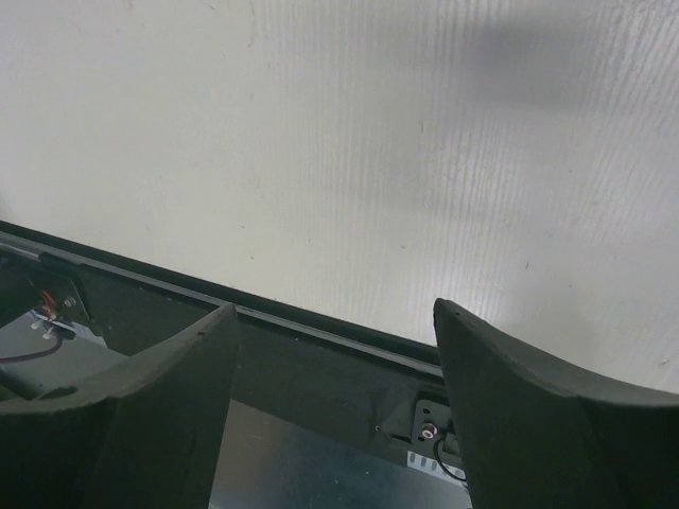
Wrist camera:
Which has the lower depth value, the surface at <208, 379> or the surface at <369, 21>? Answer: The surface at <208, 379>.
what is distance of the surface at <386, 86> to the camera Answer: 23.4cm or so.
Depth of the surface at <223, 299> from the viewer? Answer: The camera is 39.8cm from the surface at <223, 299>.
How far away does the surface at <195, 429> sit from the point where this was shot? Answer: It's about 10.3cm away.
What's the distance from my viewpoint to the surface at <411, 335>? Answer: Around 32.3cm.
What's the distance to the surface at <491, 408> from the camera position? Answer: Looks like 9.5cm.
The surface at <369, 21> is how far from the surface at <411, 335>? Answer: Roughly 21.7cm in a straight line.
